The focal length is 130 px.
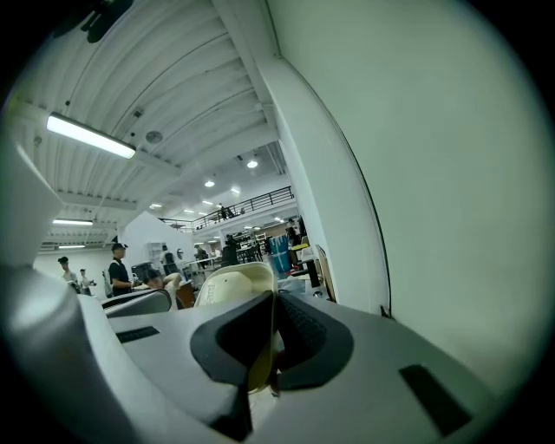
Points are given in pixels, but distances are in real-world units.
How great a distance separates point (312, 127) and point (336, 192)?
35.9 centimetres

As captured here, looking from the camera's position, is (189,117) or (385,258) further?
(189,117)

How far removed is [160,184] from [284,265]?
3.27m

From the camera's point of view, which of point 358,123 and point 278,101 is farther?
point 278,101

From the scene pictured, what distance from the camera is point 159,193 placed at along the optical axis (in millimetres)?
2160

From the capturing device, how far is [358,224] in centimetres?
50.0

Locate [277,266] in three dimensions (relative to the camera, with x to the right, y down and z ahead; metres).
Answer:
(-0.002, 1.128, 3.214)

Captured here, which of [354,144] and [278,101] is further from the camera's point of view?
[278,101]

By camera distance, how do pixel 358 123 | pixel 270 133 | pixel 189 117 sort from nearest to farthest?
1. pixel 358 123
2. pixel 189 117
3. pixel 270 133

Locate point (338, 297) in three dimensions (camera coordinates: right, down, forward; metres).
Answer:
(0.270, 0.333, 0.504)

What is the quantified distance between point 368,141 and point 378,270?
52.4 cm

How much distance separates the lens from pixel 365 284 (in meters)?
0.48

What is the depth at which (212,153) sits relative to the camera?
1943 millimetres

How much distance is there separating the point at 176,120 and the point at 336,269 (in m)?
2.29

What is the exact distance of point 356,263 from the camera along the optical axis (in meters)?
0.49

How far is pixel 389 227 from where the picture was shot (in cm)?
39.8

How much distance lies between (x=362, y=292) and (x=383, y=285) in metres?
0.11

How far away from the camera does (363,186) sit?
1.621 ft

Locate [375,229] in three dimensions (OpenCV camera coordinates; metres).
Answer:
(0.419, 0.030, 0.481)

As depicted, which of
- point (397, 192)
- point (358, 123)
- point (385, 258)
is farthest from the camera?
point (385, 258)

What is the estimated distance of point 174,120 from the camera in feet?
3.84

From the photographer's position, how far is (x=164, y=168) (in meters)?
1.76

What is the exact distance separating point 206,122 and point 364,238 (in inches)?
87.49
